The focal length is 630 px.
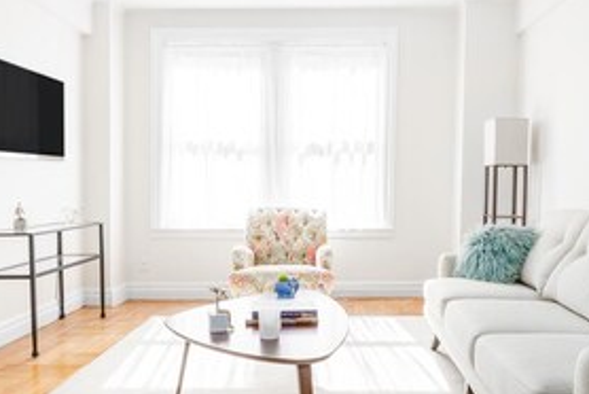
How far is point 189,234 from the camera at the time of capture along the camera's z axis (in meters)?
5.72

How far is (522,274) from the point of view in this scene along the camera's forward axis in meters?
3.56

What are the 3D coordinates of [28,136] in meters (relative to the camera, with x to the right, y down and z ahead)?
(-1.80, -0.41, 4.41)

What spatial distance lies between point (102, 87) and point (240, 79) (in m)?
1.17

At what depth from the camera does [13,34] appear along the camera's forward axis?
428cm

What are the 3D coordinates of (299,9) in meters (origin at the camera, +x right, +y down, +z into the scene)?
(0.06, -1.65, 5.58)

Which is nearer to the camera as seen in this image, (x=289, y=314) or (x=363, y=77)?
(x=289, y=314)

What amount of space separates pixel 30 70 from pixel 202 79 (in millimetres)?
1624

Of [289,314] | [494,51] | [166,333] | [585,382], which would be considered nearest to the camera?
[585,382]

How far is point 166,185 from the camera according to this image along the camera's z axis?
18.9ft

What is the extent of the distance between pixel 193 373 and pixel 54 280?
1.94m

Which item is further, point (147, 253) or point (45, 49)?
point (147, 253)

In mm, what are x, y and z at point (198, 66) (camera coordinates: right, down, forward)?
(-851, -1165, 5728)

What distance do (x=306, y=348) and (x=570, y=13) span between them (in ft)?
9.95

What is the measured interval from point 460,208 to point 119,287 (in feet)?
9.91

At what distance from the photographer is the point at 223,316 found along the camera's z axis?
2.69 metres

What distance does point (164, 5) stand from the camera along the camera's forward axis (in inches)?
219

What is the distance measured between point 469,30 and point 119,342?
3669 mm

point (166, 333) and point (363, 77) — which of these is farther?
point (363, 77)

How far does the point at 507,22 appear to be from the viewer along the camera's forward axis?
5.21 meters

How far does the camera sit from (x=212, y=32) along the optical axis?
5666mm

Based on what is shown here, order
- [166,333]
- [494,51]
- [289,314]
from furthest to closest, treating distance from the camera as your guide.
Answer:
[494,51], [166,333], [289,314]

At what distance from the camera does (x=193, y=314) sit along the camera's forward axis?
303cm
